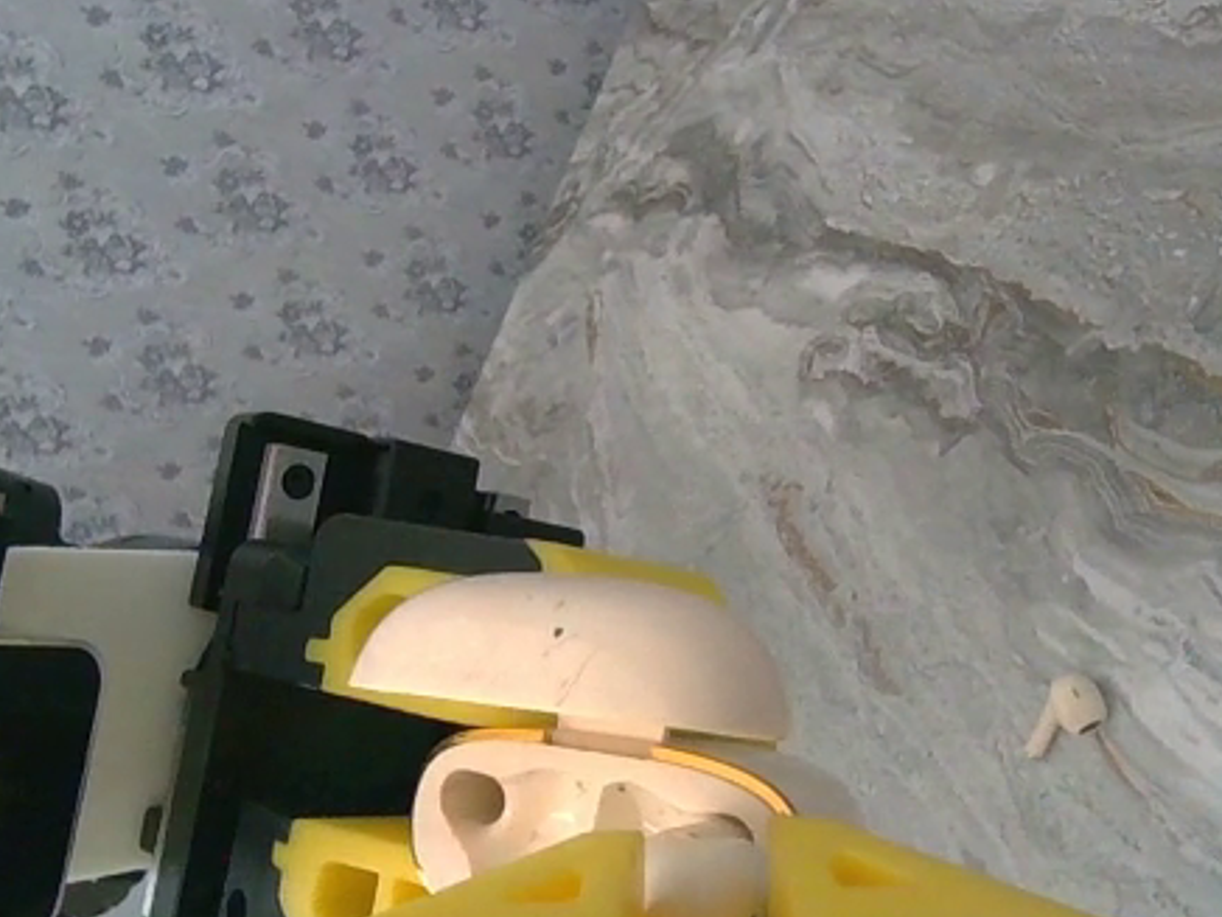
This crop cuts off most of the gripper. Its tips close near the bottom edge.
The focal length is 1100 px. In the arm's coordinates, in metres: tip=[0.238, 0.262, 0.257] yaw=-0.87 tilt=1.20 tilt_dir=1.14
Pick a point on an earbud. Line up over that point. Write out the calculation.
Earbud: at (1074, 710)
Spot straight below the gripper: (708, 875)
Offset right in the image ≈ -0.088 m (measured parallel to the ground, though from here the point appears right of the landing spot)
Offset up in the image ≈ 0.090 m
Image right, in the arm's axes = (cos(yaw), sin(yaw)) = (cos(-0.87), sin(-0.87)) = (0.645, -0.764)
Image up, in the arm's axes = (-sin(yaw), cos(yaw)) = (0.764, 0.645)
Move = offset right × image right + offset up × image up = -0.088 × (0.645, -0.764) + 0.090 × (0.764, 0.645) = (0.012, 0.125) m
New position = tip + move = (0.238, 0.262) + (0.012, 0.125) = (0.250, 0.387) m
Length of the move = √(0.012² + 0.125²) = 0.126 m
Lined up already (within 0.02 m)? 0.126 ≥ 0.02, so no
